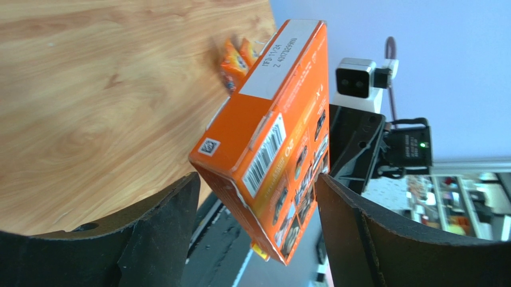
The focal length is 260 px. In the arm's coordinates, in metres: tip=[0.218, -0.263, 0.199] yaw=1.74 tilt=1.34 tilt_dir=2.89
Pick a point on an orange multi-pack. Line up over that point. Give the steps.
Orange multi-pack: pixel (258, 156)
Going straight down, the gripper lands at: (82, 186)
Error right in the picture ≈ -0.040 m (measured in the arm's xy plane; from this camera angle, the point appears right of the landing spot)
Error up in the picture ≈ 0.005 m
Picture right, in the arm's axes = (cos(yaw), sin(yaw)) = (cos(1.74), sin(1.74)) = (-0.168, 0.986)
Picture up, in the arm's axes = (-sin(yaw), cos(yaw)) = (-0.986, -0.168)
Move = error right × picture right + error up × picture up = -0.040 × (-0.168, 0.986) + 0.005 × (-0.986, -0.168) = (0.002, -0.040) m
Goal = tip + move = (0.218, -0.263) + (0.002, -0.040) = (0.220, -0.303) m
Length of the move = √(0.002² + (-0.040)²) = 0.040 m
Lined up already (within 0.02 m)? 0.040 ≥ 0.02, so no
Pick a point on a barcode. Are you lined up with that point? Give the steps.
Barcode: pixel (254, 175)
Going straight down, the gripper lands at: (82, 186)
Error right in the picture ≈ -0.038 m (measured in the arm's xy plane; from this camera angle, the point appears right of the landing spot)
Error up in the picture ≈ -0.003 m
Picture right, in the arm's axes = (cos(yaw), sin(yaw)) = (cos(1.74), sin(1.74)) = (-0.168, 0.986)
Picture up, in the arm's axes = (-sin(yaw), cos(yaw)) = (-0.986, -0.168)
Move = error right × picture right + error up × picture up = -0.038 × (-0.168, 0.986) + (-0.003) × (-0.986, -0.168) = (0.009, -0.037) m
Goal = tip + move = (0.218, -0.263) + (0.009, -0.037) = (0.227, -0.300) m
Length of the move = √(0.009² + (-0.037)²) = 0.038 m
Lined up (within 0.02 m)? 0.038 ≥ 0.02, so no
